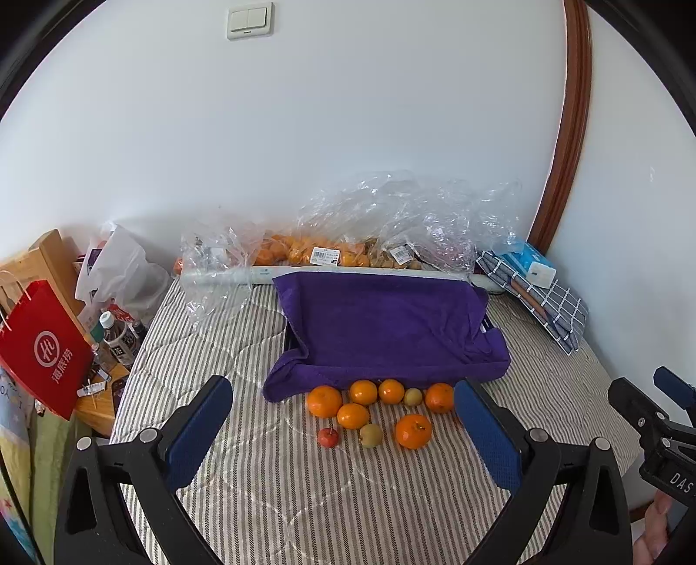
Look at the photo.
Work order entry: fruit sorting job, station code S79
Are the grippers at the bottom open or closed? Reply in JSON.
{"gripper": "open"}

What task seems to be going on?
Robot grippers seem to be about to pick up or sort the fruit lying on the bed.

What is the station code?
S79

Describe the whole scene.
Several orange fruits, a small red one and a couple of brownish round ones lie on a striped bed surface in front of a purple cloth. Clear plastic bags, some holding more orange fruit, sit behind the cloth against a pale wall. A red bag and a white plastic bag are on the left, and dark gripper arms reach in from the bottom and right.

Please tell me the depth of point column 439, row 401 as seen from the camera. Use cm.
Close to 30.1 centimetres.

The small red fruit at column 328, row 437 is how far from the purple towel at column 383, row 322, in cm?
approx 21.7 centimetres

